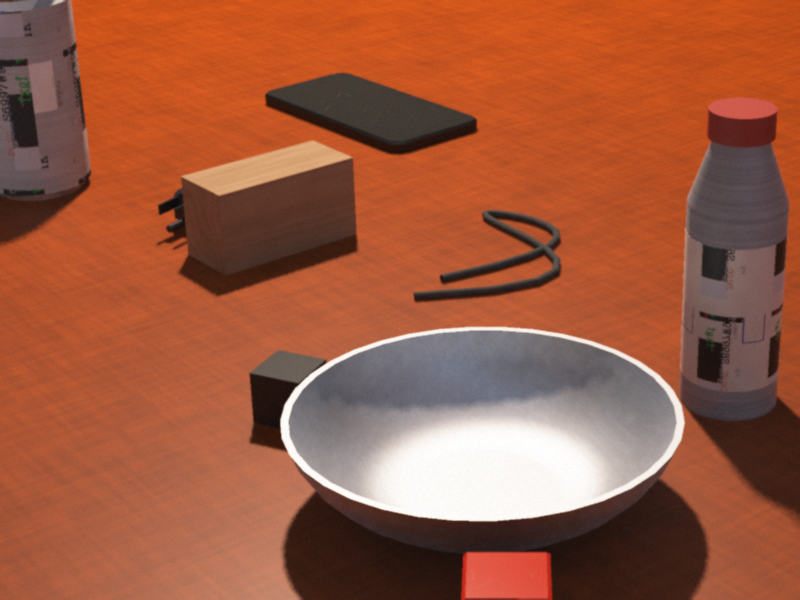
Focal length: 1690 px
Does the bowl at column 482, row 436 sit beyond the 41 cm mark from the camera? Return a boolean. True
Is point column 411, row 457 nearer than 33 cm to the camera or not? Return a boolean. False
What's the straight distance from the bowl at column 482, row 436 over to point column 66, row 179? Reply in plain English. The Euclidean distance from the bowl at column 482, row 436 to point column 66, row 179 measures 41.8 cm.
